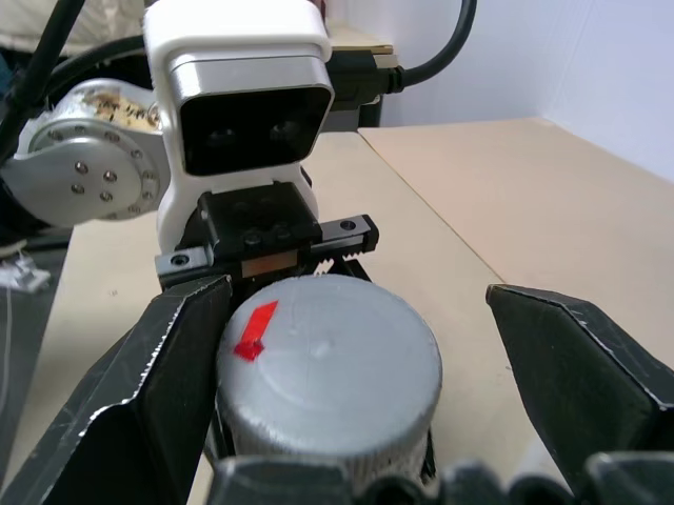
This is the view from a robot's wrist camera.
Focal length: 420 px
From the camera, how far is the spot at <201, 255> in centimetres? around 13.2cm
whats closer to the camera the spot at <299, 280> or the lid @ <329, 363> the lid @ <329, 363>
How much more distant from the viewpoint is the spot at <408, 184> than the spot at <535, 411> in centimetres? around 45.9cm
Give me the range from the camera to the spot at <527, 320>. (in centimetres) around 8.5cm
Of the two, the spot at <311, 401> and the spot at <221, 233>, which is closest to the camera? the spot at <311, 401>
